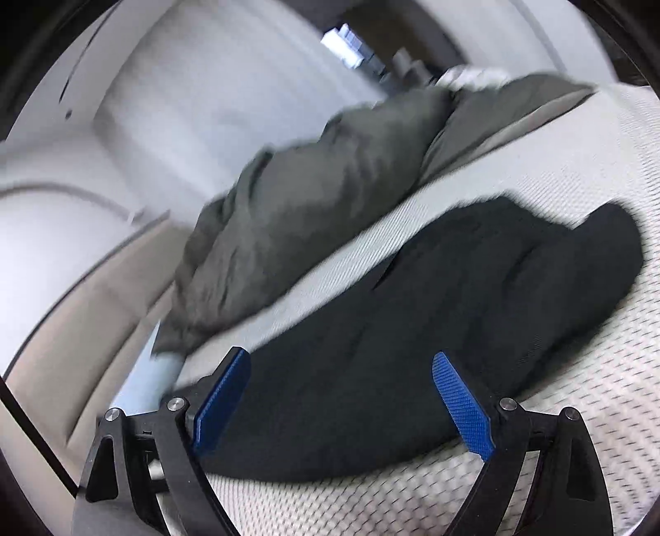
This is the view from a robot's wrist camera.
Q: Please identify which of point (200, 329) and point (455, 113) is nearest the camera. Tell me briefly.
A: That would be point (455, 113).
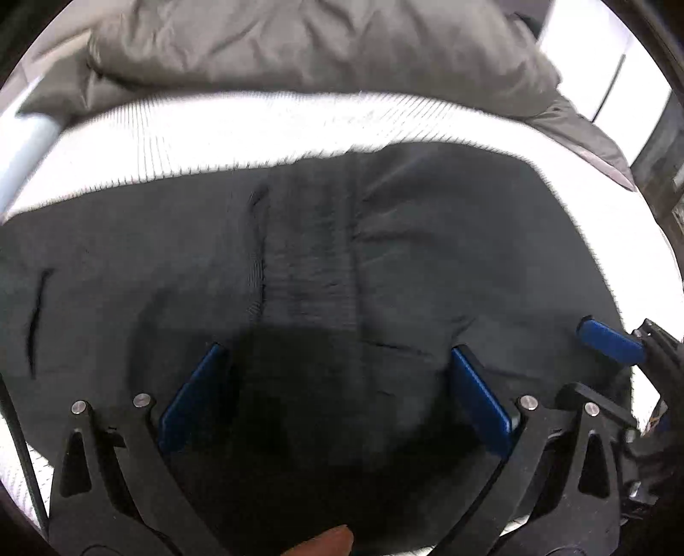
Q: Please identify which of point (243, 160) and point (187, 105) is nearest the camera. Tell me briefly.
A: That would be point (243, 160).
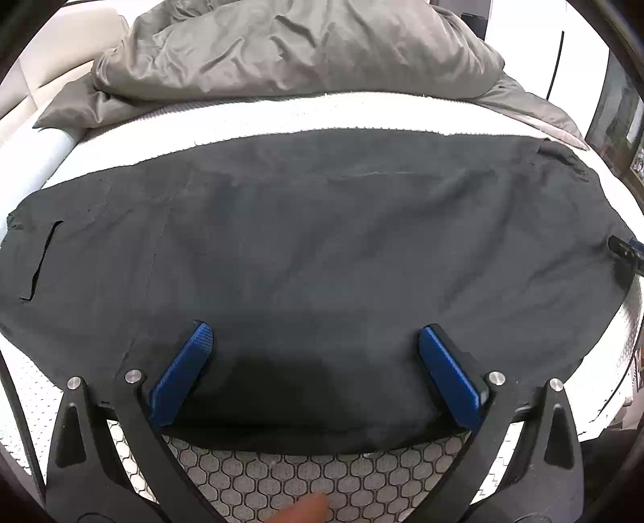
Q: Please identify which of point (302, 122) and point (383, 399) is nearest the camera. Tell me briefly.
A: That would be point (383, 399).
